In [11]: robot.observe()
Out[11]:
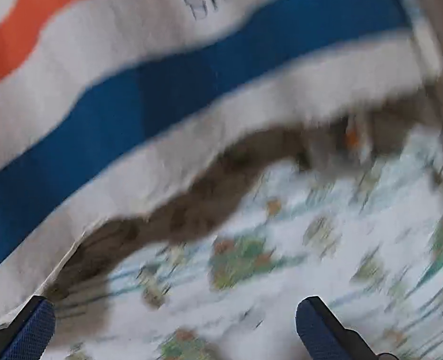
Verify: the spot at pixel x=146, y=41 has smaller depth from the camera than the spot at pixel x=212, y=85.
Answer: Yes.
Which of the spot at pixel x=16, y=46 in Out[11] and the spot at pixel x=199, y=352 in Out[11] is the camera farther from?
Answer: The spot at pixel x=199, y=352 in Out[11].
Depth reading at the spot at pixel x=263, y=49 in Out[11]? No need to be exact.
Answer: 10 inches.
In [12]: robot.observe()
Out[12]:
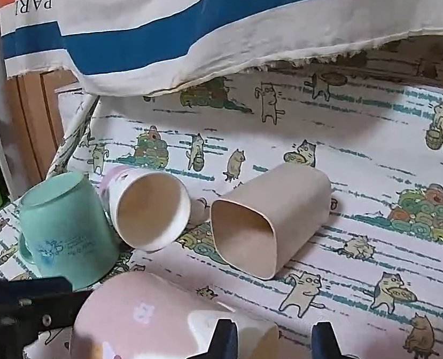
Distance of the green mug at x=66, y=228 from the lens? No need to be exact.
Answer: 10 inches.
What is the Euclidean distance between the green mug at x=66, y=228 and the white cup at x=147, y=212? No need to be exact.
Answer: 4 inches.
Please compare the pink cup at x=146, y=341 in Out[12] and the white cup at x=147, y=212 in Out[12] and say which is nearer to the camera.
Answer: The pink cup.
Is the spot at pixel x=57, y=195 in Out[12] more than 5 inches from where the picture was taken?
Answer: Yes.
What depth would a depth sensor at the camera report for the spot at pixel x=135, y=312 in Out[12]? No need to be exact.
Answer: 5 inches.
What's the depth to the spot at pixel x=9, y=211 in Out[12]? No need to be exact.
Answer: 19 inches.
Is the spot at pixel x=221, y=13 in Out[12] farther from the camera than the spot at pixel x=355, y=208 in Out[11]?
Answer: No.
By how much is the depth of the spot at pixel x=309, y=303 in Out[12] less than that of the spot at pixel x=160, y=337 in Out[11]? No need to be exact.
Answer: 3 inches.
